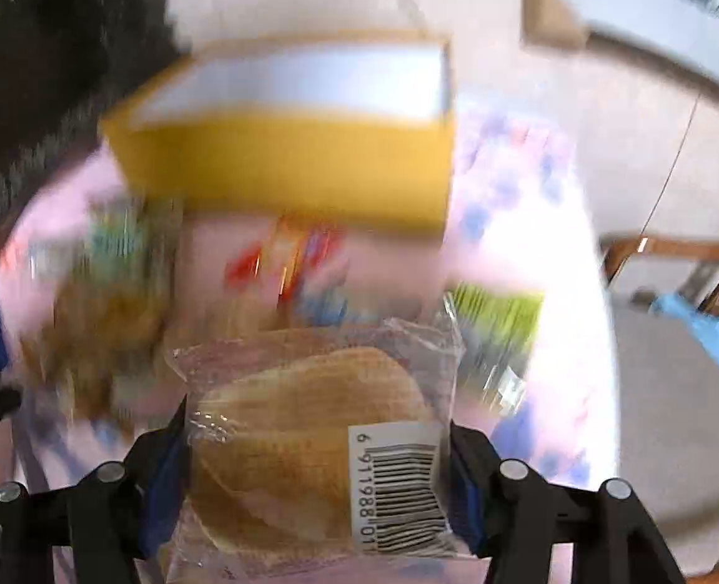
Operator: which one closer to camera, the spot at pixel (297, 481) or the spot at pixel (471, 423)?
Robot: spot at pixel (297, 481)
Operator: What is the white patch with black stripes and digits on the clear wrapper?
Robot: a barcode label
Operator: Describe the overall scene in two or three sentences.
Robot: A two-fingered gripper is holding a clear plastic package of bread-like food over a table with a pink and blue floral cover. An open yellow box and several blurry packaged items sit on the table. A chair with a grey seat stands on the pale floor to the right.
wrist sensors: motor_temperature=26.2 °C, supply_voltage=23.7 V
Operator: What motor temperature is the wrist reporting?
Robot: The wrist reports a motor temperature of 26.2 °C.
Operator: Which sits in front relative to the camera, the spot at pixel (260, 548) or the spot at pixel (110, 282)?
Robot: spot at pixel (260, 548)
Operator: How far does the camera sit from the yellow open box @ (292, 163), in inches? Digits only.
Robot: 11
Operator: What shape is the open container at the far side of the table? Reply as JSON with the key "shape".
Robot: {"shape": "rectangular"}
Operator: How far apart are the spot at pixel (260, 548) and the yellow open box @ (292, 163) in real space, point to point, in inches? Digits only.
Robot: 10
